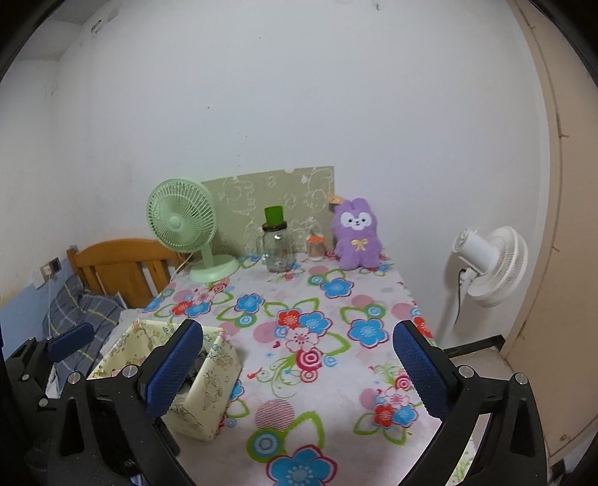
> Taking depth into account, what's the distance between the purple plush bunny at (x=354, y=223) and the box at (x=196, y=411)?
It's about 58.2 centimetres.
> Compute the depth of the purple plush bunny in camera coordinates.
Depth: 63.7 centimetres.
> how wide is the purple plush bunny, more than 20 centimetres? Yes or no?
no
> Depth estimate for the box, please.
Looks like 20.7 centimetres.
